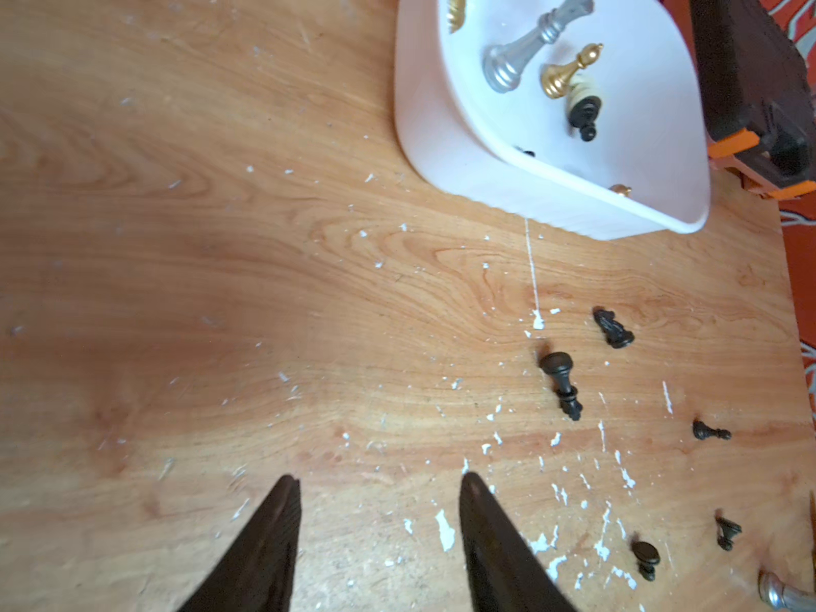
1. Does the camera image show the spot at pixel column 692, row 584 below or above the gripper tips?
The spot at pixel column 692, row 584 appears below the gripper tips in the camera image.
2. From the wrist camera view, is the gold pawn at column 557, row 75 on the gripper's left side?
No
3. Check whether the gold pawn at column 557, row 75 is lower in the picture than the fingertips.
No.
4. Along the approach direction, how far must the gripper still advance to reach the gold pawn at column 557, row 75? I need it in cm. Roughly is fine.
Around 25 centimetres forward.
